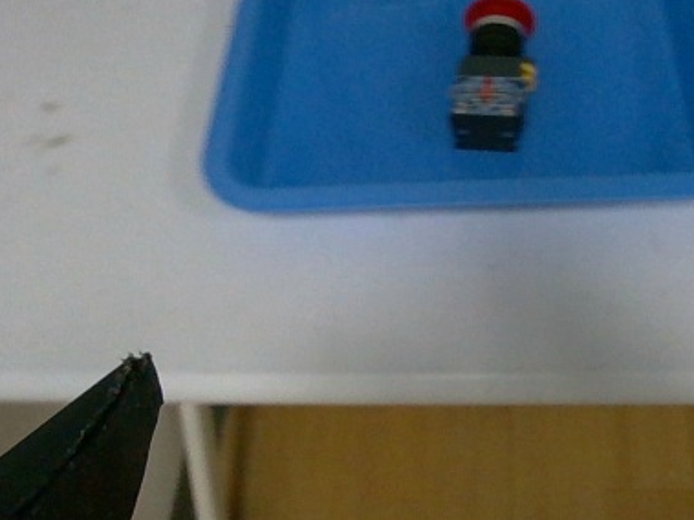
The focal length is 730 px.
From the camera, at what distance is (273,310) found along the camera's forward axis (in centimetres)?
35.9

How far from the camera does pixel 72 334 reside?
14.77 inches

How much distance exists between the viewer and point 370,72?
16.46 inches

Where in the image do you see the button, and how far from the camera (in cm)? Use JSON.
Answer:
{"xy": [491, 83], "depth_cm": 35.3}

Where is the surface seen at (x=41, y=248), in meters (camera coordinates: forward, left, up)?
(0.406, 0.167, 0.007)

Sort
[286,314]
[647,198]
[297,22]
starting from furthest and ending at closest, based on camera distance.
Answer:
[297,22] → [286,314] → [647,198]

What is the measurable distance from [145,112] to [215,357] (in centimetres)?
17.2

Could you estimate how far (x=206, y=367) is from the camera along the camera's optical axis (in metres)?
0.351

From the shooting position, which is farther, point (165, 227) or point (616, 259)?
point (165, 227)

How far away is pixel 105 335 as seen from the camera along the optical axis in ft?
1.215

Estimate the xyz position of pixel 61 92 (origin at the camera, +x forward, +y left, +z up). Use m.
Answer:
(0.464, 0.181, 0.107)

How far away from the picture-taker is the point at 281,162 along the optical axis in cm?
40.1

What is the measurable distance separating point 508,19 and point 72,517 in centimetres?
34.3

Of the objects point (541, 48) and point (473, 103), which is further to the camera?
point (541, 48)

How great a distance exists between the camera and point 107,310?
0.378 m

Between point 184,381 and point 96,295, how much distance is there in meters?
0.073

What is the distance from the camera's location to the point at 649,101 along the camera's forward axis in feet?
1.211

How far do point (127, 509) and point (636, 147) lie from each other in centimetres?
32.6
